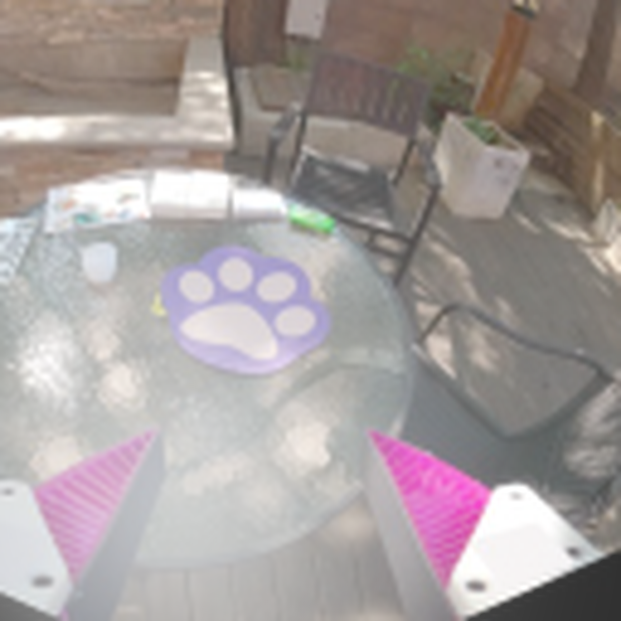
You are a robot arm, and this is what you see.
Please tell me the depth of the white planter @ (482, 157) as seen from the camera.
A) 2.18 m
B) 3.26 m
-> A
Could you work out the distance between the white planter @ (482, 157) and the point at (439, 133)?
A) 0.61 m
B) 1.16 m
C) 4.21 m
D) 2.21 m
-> B
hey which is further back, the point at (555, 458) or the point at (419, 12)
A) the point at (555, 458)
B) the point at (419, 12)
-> B
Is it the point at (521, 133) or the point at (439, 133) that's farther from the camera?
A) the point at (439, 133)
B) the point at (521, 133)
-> B
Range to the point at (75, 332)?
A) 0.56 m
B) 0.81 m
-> A
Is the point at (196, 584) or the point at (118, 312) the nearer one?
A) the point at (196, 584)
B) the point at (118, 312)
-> B
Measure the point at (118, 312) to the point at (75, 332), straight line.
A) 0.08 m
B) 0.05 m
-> A
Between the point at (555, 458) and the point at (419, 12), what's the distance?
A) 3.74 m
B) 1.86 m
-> A
